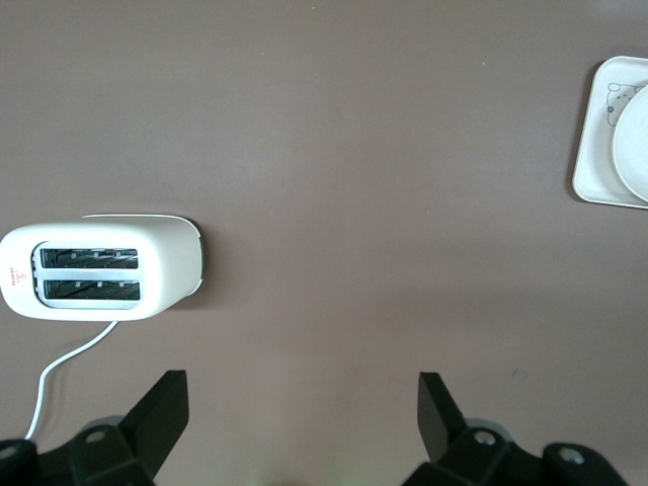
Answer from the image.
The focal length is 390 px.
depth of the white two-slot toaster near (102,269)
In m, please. The depth is 0.532 meters.
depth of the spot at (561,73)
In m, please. The depth is 0.605 meters.
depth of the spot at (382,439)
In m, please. The depth is 0.697 meters.
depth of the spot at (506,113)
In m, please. The depth is 0.615 meters.
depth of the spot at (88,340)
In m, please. The depth is 0.682 meters.
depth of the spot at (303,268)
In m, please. The depth is 0.657 meters.
